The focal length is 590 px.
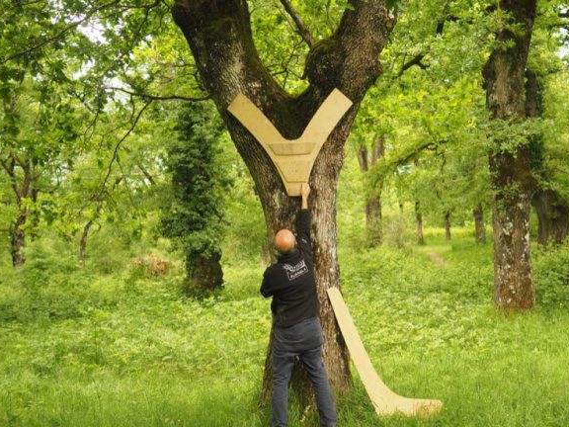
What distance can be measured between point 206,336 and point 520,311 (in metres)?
6.33

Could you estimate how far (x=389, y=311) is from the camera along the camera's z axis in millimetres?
12734

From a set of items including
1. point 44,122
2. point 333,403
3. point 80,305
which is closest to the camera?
point 333,403

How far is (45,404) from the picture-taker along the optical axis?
7.04 meters

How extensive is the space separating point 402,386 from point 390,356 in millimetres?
2166

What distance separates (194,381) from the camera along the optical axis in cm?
861

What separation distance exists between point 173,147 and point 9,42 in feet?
41.0

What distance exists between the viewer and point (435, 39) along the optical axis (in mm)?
9012

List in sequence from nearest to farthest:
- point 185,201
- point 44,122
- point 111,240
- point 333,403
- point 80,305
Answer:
point 333,403 < point 44,122 < point 80,305 < point 185,201 < point 111,240

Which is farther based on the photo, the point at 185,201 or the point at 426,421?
the point at 185,201

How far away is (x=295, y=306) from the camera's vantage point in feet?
18.2

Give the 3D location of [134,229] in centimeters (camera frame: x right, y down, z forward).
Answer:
(-195, 21, 773)

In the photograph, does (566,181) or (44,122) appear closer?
(44,122)

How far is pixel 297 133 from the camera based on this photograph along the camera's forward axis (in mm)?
5831

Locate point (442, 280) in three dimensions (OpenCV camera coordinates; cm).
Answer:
(469, 198, 1730)

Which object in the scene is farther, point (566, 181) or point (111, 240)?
point (111, 240)

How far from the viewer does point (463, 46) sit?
8958 mm

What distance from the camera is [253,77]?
5.77m

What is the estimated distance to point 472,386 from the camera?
21.4 feet

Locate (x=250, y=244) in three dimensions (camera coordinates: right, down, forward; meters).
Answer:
(-1.63, 1.50, 28.35)

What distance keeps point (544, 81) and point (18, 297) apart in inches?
753

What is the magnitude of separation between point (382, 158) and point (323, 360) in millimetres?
14724

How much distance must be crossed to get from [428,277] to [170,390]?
12493 mm
